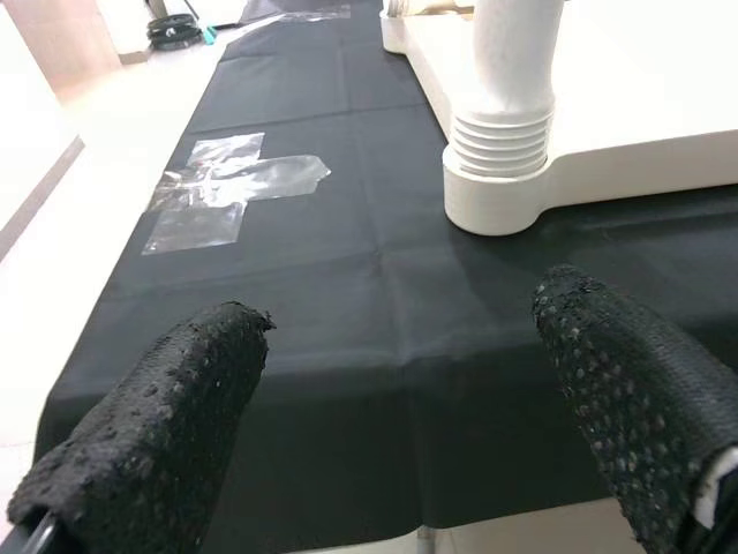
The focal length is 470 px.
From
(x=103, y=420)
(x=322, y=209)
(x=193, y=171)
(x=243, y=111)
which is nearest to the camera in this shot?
(x=103, y=420)

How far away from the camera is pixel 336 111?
1.296 ft

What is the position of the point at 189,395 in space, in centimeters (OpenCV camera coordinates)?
(-2.6, 1.7, 6.7)

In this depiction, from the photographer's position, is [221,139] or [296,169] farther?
[221,139]

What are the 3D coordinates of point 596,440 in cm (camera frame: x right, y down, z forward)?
(3.9, 2.9, 7.9)

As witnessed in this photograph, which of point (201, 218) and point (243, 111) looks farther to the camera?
point (243, 111)

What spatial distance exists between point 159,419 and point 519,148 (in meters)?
0.193

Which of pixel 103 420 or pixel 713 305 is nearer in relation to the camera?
pixel 103 420

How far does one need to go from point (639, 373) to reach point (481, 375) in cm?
13.2

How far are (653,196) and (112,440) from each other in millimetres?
284

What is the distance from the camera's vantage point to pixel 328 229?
27.0 cm

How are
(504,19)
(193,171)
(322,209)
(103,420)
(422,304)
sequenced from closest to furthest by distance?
1. (103,420)
2. (504,19)
3. (422,304)
4. (322,209)
5. (193,171)

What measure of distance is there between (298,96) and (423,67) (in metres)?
0.119

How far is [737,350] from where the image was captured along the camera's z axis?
0.640ft

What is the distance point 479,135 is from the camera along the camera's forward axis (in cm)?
21.2

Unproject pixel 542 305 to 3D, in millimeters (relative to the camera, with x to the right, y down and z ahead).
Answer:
(35, 7, 96)

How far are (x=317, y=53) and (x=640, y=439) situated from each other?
536 mm

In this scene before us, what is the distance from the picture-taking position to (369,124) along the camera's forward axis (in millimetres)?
369

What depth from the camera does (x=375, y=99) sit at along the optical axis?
0.403 meters

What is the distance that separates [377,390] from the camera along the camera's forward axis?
195 millimetres

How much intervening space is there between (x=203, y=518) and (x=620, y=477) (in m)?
0.064

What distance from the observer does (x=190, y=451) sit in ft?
0.214

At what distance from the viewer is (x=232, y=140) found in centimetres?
37.3
